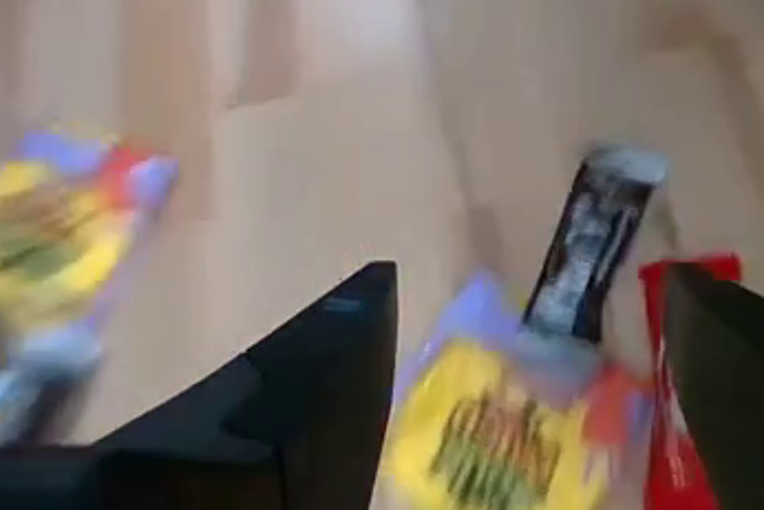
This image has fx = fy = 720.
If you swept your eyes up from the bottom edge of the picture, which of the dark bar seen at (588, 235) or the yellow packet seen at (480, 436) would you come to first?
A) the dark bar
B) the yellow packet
B)
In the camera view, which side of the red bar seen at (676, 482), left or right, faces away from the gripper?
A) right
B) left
A)
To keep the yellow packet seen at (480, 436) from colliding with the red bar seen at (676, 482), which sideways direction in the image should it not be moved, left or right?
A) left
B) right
B)
